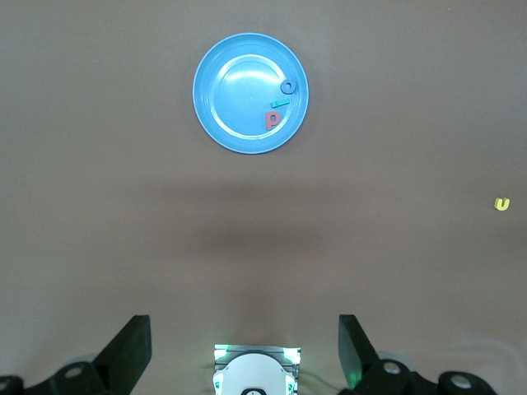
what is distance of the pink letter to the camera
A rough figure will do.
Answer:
Roughly 574 millimeters
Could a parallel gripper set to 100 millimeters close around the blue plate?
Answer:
Nope
